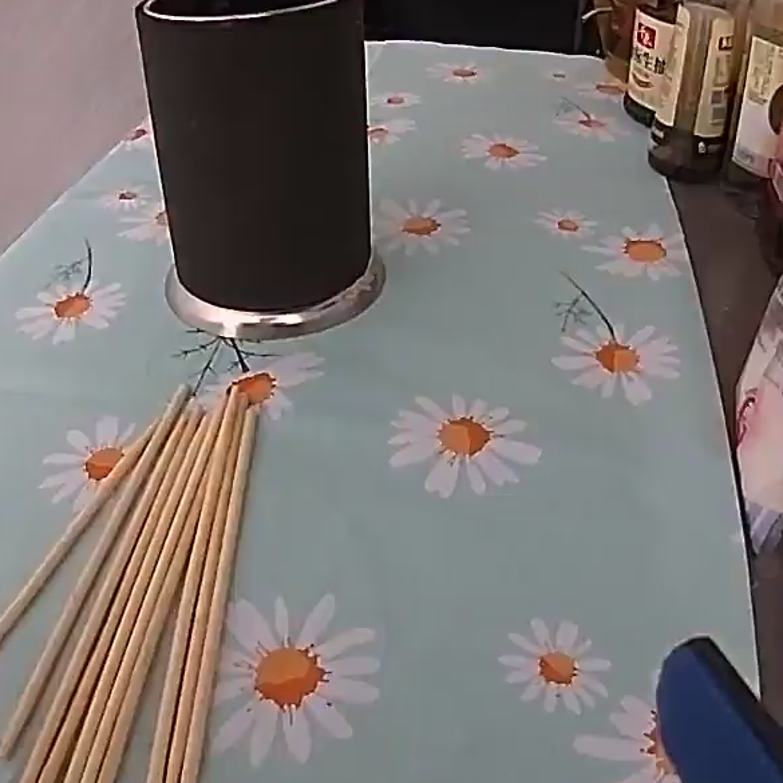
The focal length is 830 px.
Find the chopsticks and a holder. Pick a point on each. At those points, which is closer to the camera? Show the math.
Chopsticks: pixel (145, 594), depth ~ 29.3 cm
Holder: pixel (261, 153), depth ~ 35.3 cm
Comparison: 29.3 < 35.3
Answer: chopsticks
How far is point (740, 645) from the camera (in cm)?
25.8
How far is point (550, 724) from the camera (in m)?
0.248
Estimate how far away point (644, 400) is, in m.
0.358
